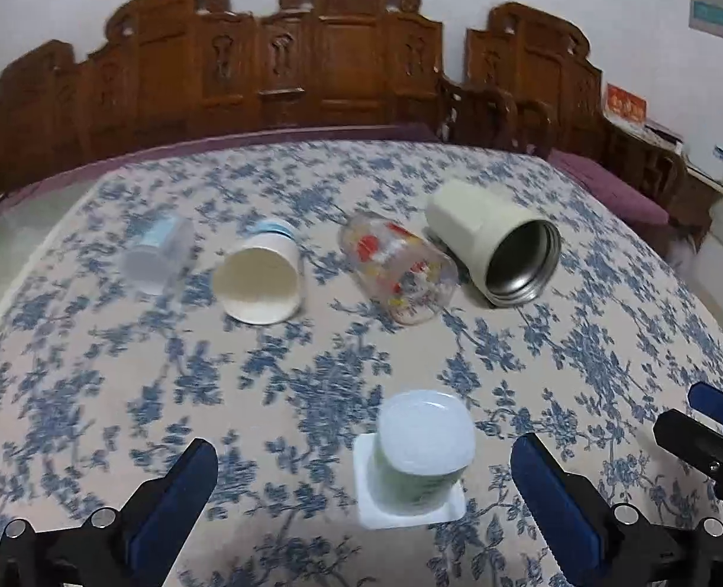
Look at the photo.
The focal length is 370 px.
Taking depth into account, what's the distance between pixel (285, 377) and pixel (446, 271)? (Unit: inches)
That's roughly 6.1 inches.

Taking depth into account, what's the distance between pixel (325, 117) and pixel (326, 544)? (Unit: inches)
That's roughly 52.7 inches.

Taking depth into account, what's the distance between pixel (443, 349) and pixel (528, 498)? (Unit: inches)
That's roughly 7.5 inches.

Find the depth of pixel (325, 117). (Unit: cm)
Roughly 123.5 centimetres from the viewpoint.

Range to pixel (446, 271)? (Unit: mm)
Approximately 297 millimetres.

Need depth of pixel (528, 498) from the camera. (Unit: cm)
Looks like 9.1 centimetres.

